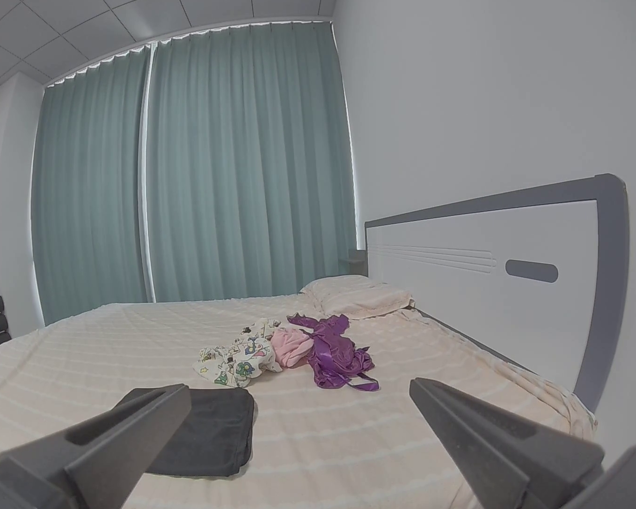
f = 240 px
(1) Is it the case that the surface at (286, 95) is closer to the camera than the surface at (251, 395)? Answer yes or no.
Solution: no
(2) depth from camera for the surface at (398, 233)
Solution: 1.21 metres
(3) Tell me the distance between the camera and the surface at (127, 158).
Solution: 1.69 metres
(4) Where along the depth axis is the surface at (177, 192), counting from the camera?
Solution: 1.79 metres
